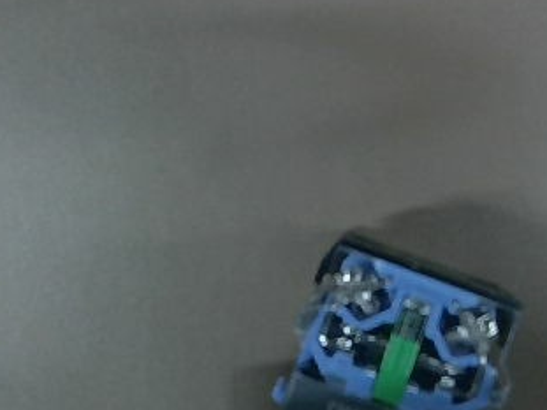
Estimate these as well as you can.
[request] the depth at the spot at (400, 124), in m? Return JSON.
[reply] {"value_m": 0.16}
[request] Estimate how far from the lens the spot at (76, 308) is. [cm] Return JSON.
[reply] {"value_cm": 17}
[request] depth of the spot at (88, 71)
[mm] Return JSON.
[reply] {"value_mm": 171}
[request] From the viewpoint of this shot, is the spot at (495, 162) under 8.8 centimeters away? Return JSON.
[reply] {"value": false}
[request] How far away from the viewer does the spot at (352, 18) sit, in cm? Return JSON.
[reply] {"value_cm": 16}
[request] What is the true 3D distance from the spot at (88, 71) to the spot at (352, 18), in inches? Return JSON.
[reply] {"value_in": 2}
